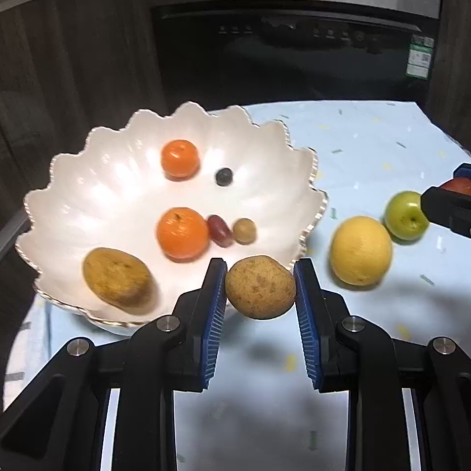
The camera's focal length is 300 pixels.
Between saying the scalloped white bowl at x=108, y=194 is on the photo's right and saying it is on the photo's left, which is accurate, the first or the second?
A: the second
B: the first
=> A
If the photo were rotated a quarter turn counterclockwise, would the green apple end up nearer the top or bottom?
A: top
B: bottom
=> A
If you swept your gaze across the photo from one side edge to the other, which edge, right or left, should you start from to reach the green apple as late as possible?
A: right
B: left
=> B
A rangefinder aimed at the round brown fruit at x=262, y=290 accidentally measured the small brown fruit at x=245, y=232 instead. Is the resulting reading for the round brown fruit at x=262, y=290 too low or too high?
A: too low
B: too high
=> B
Sorting the image centre and the scalloped white bowl at x=108, y=194 by x descending, which comes first, the centre or the object?
A: the object
B: the centre
=> B
